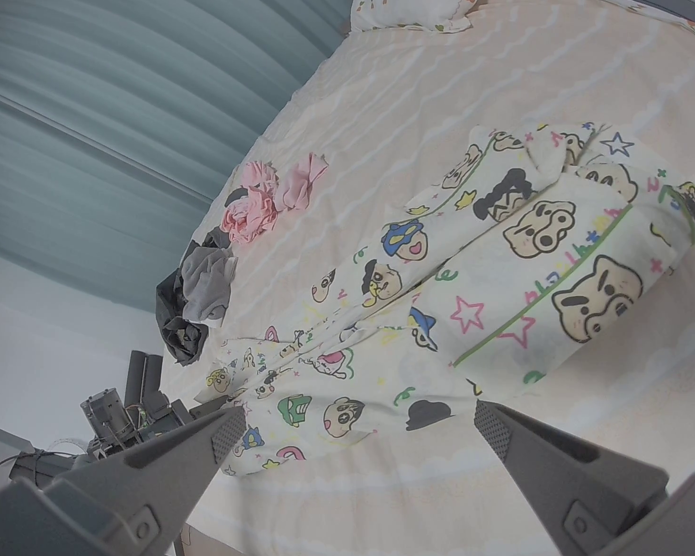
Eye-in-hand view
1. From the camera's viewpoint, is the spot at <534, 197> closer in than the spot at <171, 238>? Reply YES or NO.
YES
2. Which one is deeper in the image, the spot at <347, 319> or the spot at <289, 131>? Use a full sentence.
When the spot at <289, 131> and the spot at <347, 319> are compared by camera distance, the farther is the spot at <289, 131>.
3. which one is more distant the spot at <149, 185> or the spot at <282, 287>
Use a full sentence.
Between the spot at <149, 185> and the spot at <282, 287>, the one lying at greater depth is the spot at <149, 185>.
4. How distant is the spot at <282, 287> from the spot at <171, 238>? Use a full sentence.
Between the spot at <171, 238> and the spot at <282, 287>, the distance is 183.3 cm.
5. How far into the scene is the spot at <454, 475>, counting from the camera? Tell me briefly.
The camera depth at the spot at <454, 475> is 13.8 cm.
